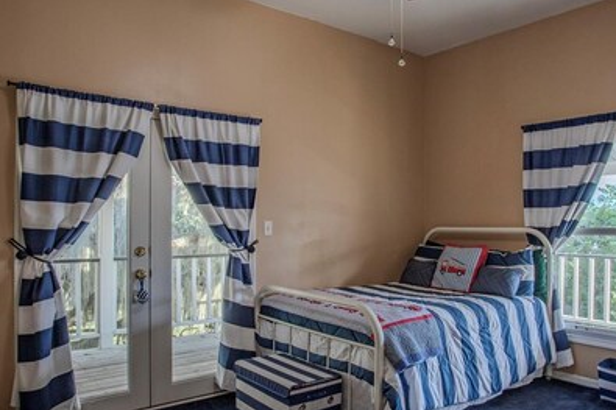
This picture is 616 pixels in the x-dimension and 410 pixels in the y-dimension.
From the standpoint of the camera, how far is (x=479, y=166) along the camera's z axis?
14.4 feet

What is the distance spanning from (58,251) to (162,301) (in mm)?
720

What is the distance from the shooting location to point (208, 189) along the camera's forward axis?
11.4ft

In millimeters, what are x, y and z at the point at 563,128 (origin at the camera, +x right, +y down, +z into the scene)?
(1937, -574, 3754)

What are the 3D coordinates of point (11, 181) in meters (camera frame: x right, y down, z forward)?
(-1.62, -0.12, 2.90)

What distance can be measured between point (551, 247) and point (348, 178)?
1700mm

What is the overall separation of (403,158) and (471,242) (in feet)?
3.30

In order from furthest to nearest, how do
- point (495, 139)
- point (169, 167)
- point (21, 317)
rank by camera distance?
point (495, 139), point (169, 167), point (21, 317)

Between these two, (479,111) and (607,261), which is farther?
(479,111)

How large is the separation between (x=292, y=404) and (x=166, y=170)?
1.72 m

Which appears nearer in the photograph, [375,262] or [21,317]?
[21,317]

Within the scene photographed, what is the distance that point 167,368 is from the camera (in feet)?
11.0

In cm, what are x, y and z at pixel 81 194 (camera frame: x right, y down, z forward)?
(-130, -6, 301)

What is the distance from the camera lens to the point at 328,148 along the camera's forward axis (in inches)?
165

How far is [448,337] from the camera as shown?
2.95m

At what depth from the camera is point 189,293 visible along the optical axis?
3.55 meters

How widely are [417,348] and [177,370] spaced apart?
1.71 metres

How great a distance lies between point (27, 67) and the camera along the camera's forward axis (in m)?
2.96

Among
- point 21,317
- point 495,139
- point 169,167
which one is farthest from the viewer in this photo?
point 495,139

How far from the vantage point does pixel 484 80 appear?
14.3ft

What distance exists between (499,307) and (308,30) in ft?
8.46

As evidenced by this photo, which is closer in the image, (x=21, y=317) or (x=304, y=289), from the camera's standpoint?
(x=21, y=317)

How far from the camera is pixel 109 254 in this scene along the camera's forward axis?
322cm
